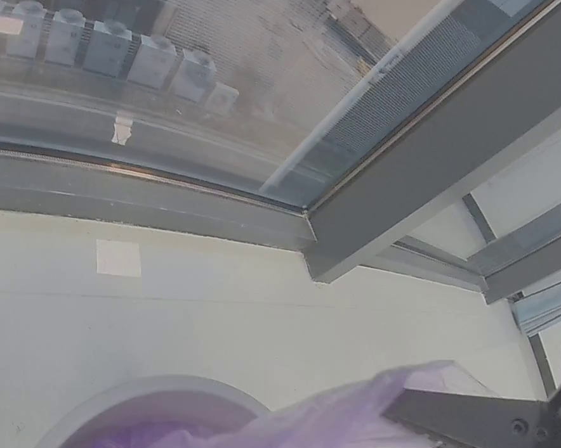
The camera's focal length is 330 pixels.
<question>How far is the surface at (423, 157) from where the picture was taken?</question>
<answer>59.8 cm</answer>
<question>I'd like the distance from the camera to the surface at (222, 303).</question>
<answer>54.8 cm</answer>
<question>Assess if the surface at (45, 161) is at a larger distance from the camera than the surface at (316, 90). Reply YES or NO.</question>
<answer>NO</answer>
<question>Am I right that the surface at (31, 362) is closer to the camera than the surface at (199, 139), or not? Reply YES or NO.</question>
<answer>YES</answer>
<question>Give me the depth of the surface at (366, 45).</question>
<answer>49.3 cm</answer>
